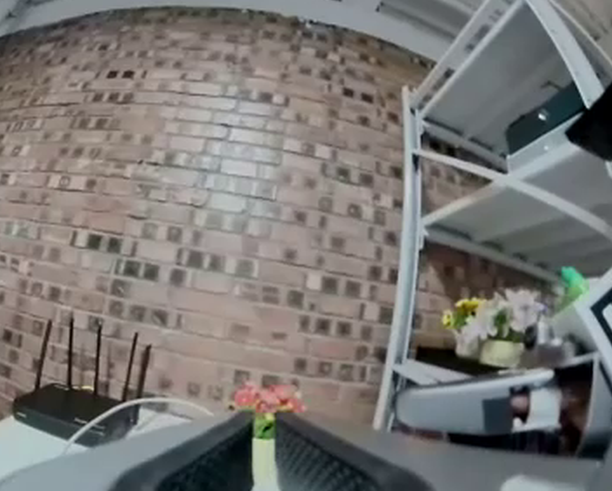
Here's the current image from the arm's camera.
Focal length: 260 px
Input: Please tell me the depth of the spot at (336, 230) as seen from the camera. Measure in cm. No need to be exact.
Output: About 79cm
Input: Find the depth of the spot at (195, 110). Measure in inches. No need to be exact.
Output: About 31in
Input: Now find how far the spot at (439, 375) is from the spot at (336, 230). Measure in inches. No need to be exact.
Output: About 18in
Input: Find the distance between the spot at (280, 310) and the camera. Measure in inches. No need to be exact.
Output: About 27in
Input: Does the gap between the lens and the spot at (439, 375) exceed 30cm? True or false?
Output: True
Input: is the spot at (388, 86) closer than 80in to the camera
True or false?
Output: True
